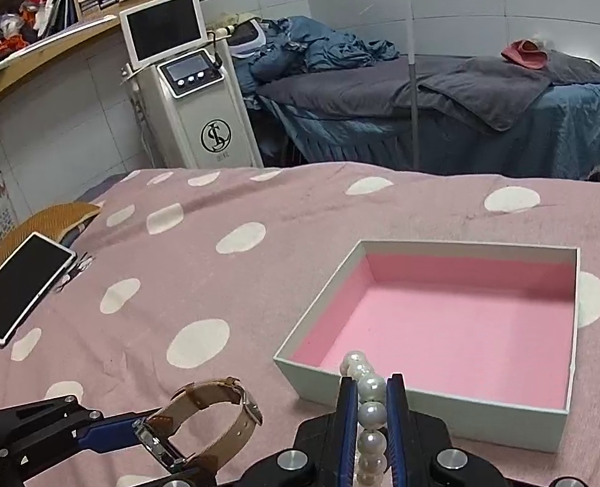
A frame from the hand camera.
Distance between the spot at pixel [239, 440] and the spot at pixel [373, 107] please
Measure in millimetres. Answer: 1102 mm
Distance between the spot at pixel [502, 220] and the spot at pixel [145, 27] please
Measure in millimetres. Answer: 1612 mm
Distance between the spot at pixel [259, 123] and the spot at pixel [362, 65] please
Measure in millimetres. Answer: 628 mm
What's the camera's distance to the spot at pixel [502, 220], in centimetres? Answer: 37.4 cm
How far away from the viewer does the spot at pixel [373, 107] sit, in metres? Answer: 1.108 m
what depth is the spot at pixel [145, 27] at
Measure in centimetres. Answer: 135.3 cm
